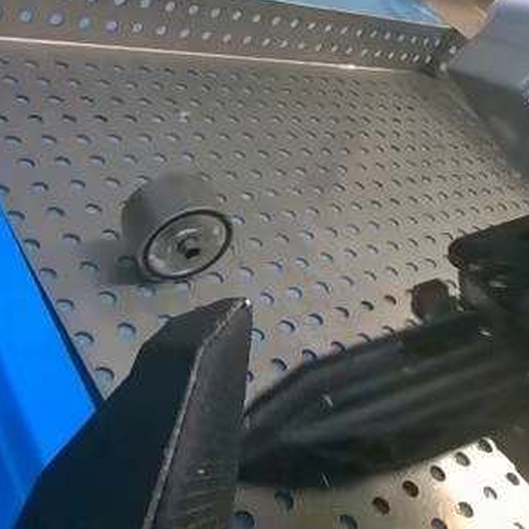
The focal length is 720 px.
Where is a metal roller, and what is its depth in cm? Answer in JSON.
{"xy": [177, 226], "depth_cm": 25.1}
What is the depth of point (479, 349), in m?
0.169
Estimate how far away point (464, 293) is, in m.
0.181
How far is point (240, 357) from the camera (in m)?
0.104
